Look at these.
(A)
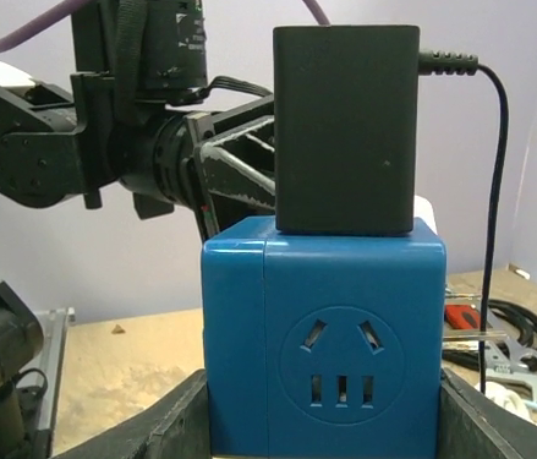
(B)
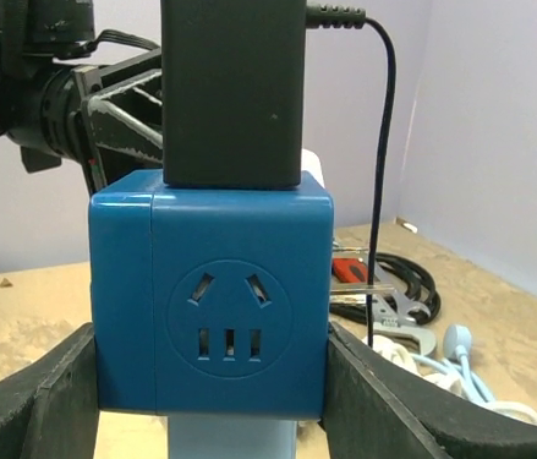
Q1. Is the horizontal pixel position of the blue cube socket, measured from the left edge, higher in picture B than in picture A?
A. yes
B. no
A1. B. no

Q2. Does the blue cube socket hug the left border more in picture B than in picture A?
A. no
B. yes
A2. B. yes

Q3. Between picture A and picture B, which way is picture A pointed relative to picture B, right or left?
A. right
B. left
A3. B. left

